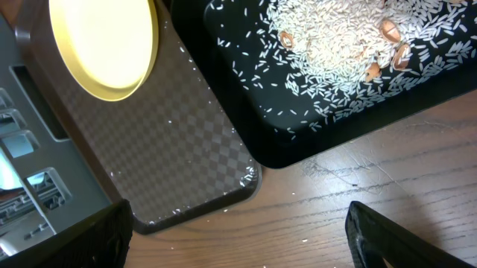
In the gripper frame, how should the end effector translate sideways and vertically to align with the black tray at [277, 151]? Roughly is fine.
4 cm right; 5 cm down

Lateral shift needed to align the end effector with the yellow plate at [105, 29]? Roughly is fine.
17 cm left

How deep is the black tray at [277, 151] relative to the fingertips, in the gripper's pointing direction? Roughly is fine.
15 cm

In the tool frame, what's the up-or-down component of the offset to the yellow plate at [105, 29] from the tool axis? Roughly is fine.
6 cm up

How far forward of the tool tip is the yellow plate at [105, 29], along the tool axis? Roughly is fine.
27 cm

